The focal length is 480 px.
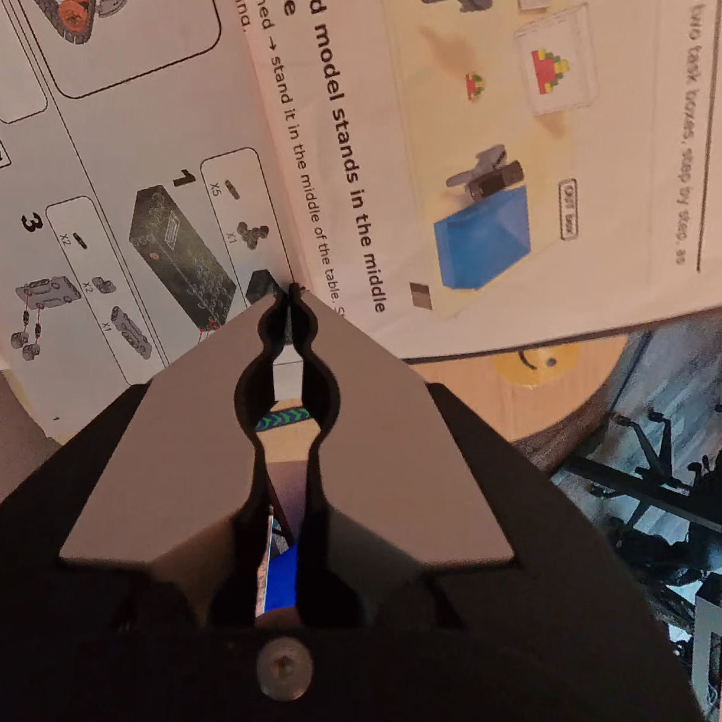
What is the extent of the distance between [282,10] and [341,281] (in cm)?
7.4

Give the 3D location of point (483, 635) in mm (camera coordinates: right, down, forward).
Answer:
(14, 32, 60)

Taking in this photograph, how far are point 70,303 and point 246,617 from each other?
0.626 feet

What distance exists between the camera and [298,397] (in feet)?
0.575

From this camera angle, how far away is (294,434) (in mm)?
188

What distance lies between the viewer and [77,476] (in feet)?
0.228

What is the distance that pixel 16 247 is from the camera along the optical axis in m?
0.146

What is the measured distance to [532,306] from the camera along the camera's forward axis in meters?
0.152

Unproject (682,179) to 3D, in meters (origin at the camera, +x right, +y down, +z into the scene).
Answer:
(0.083, -0.049, 0.138)

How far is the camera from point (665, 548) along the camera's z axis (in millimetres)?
2862

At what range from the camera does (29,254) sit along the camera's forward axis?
14.7cm

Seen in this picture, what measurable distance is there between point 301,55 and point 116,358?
0.393 feet

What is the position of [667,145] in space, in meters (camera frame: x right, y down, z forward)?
(0.077, -0.056, 0.133)

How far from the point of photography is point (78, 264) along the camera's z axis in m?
0.149

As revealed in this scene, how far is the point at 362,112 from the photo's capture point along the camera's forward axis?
12.7 centimetres
